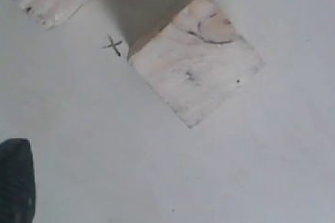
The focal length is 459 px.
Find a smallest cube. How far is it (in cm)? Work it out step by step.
Pixel: (196, 55)
Edge pixels: (156, 92), (233, 24)
Size in the image = √((233 - 156)² + (92 - 24)²) = 103 px
Physical size ≈ 3.9 cm
Distance = focal length × physical size / size in the image = 459 × 3.9 / 103 = 17.4 cm
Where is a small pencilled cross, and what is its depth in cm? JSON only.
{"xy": [112, 45], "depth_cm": 21.0}
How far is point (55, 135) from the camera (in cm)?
21.3
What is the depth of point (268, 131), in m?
0.222
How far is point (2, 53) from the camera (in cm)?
20.6
